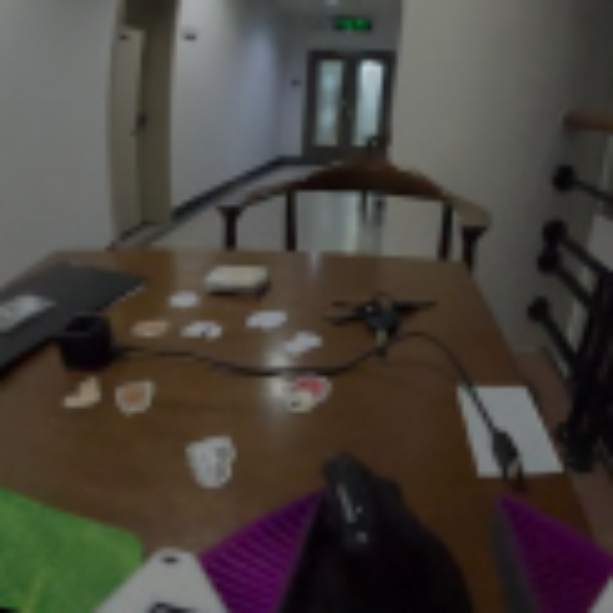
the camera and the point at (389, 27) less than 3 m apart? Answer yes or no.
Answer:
No
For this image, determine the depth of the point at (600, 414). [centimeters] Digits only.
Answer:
90.0
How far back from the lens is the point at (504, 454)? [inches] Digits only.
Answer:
9.8
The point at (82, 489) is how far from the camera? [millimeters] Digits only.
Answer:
239
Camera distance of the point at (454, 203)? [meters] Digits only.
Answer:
1.075
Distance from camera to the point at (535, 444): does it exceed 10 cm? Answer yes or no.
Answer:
Yes
